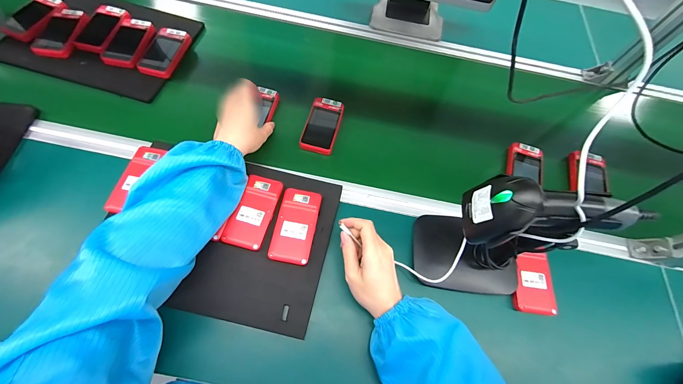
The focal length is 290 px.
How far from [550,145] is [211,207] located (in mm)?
924

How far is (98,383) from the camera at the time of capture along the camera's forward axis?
0.826 ft

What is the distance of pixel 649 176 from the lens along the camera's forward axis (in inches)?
27.94

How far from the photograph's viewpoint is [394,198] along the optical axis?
1.746ft

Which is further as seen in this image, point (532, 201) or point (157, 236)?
point (157, 236)

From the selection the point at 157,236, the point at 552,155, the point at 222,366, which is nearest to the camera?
the point at 157,236

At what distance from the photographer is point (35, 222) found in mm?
478

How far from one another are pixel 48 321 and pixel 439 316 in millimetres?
415

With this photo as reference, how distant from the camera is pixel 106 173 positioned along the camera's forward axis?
1.765ft

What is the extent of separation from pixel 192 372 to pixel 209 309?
78 millimetres

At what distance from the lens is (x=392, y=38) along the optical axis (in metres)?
0.738

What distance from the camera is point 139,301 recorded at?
28.7 centimetres

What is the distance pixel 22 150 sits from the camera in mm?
509

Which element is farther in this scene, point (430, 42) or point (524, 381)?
point (430, 42)

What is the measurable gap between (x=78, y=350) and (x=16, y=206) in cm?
39.5

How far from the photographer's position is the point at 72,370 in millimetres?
242

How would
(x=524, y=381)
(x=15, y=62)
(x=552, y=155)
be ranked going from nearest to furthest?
(x=524, y=381), (x=15, y=62), (x=552, y=155)

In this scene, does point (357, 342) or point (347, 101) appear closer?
point (357, 342)

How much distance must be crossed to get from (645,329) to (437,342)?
1.409ft

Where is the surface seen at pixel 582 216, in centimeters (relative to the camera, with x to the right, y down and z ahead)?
(23.2, 2.4, 28.0)

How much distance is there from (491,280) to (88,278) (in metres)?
0.525

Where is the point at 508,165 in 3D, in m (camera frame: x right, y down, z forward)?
(0.331, -0.053, 0.577)

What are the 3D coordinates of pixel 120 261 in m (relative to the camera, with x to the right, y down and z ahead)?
(-0.228, 0.072, 0.301)
